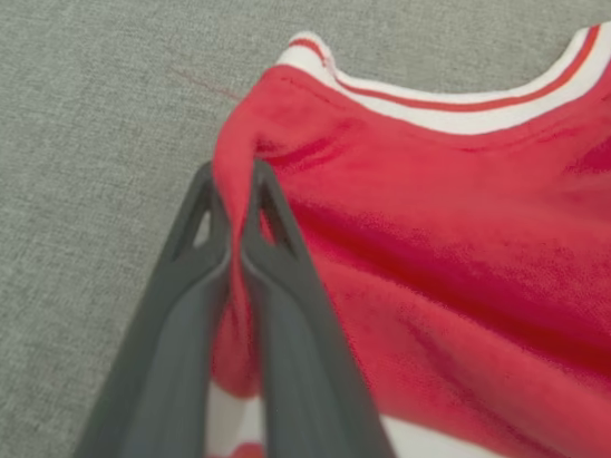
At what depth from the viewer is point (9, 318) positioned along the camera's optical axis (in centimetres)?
13.2

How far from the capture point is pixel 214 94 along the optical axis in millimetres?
175

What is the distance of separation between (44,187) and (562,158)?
0.154 metres

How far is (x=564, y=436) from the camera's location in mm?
127

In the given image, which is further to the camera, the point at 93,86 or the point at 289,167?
the point at 93,86

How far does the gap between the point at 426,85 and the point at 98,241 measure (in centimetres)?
11.8

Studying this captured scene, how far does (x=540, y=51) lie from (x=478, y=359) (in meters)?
0.127

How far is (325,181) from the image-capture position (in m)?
0.145

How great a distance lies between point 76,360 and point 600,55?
0.198 metres

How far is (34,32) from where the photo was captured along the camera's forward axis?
7.15 inches

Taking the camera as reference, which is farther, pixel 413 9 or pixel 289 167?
pixel 413 9

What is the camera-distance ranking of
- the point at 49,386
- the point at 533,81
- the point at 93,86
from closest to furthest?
the point at 49,386, the point at 93,86, the point at 533,81

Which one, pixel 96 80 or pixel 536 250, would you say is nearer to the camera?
pixel 536 250

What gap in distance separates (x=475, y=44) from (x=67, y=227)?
0.509ft

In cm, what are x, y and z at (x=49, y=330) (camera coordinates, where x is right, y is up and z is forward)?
(-6.3, -2.6, 13.2)

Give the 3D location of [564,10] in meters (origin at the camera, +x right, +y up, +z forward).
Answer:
(0.102, 0.086, 0.221)

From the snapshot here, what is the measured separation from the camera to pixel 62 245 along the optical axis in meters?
0.143

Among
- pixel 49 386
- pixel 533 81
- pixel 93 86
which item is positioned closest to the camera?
pixel 49 386

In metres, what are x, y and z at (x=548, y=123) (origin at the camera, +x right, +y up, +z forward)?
(0.075, 0.034, 0.182)

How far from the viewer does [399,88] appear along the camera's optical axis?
183mm

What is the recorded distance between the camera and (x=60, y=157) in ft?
0.511

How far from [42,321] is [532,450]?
4.53 inches

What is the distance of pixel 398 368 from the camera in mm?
132
